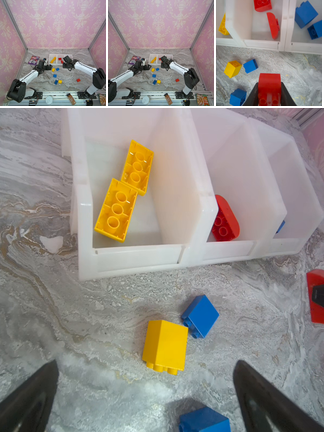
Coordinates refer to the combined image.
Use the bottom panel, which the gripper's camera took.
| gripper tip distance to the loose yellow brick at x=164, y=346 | 8.4 cm. |
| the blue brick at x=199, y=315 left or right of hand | Right. |
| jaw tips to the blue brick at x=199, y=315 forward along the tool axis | 10.9 cm. |
